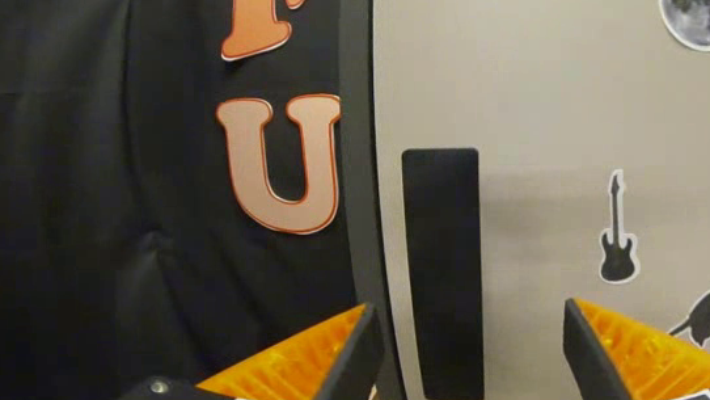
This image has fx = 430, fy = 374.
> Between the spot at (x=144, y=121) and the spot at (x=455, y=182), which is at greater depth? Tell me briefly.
It's the spot at (x=144, y=121).
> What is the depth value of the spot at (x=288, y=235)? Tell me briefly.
About 82.2 cm.
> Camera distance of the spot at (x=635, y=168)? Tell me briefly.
Its depth is about 15.1 cm.
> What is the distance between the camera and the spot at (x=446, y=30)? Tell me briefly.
The camera is 16.5 cm from the spot at (x=446, y=30).
